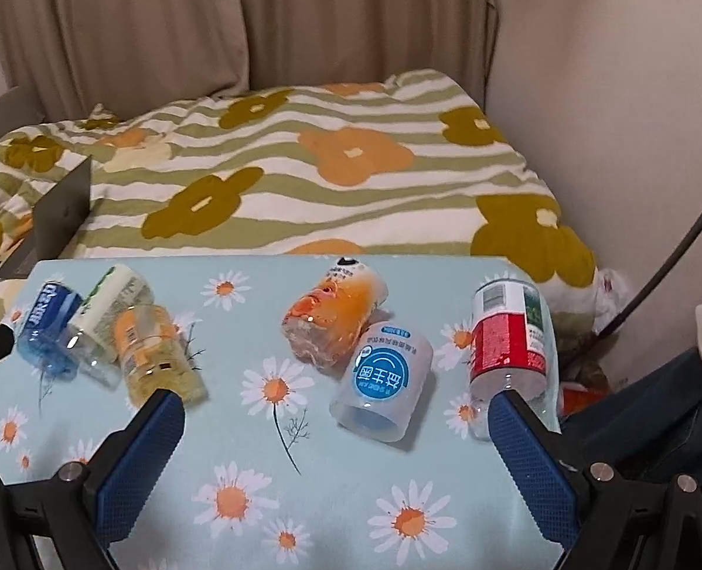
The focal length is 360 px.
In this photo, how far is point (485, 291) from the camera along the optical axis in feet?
0.99

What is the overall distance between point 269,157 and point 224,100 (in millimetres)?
632

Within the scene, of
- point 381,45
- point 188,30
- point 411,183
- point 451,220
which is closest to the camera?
point 451,220

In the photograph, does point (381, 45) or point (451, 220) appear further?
point (381, 45)

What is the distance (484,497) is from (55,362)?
1.383 feet

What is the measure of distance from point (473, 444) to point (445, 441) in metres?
0.02

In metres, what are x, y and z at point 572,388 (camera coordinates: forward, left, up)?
(0.579, -0.430, -0.197)

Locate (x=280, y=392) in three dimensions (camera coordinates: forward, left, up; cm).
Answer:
(29.4, 6.0, -9.1)

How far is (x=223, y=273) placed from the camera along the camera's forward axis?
1.255 ft

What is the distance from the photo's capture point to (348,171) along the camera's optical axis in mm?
844

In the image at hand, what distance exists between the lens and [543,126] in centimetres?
93.0

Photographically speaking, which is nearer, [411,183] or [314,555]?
[314,555]

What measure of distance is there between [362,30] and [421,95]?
0.42 metres

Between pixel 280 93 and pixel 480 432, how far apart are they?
1244mm

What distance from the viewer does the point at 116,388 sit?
28.9cm

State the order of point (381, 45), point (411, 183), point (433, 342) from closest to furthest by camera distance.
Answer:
point (433, 342) → point (411, 183) → point (381, 45)

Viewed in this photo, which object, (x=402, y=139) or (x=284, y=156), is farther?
(x=402, y=139)

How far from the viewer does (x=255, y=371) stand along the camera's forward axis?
12.09 inches

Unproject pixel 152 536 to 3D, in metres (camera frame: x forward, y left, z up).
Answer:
(0.201, 0.156, -0.201)

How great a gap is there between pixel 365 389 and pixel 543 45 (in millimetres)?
1149

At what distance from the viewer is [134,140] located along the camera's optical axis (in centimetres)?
100.3

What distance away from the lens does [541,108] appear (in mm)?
918

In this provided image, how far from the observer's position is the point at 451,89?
1102 mm
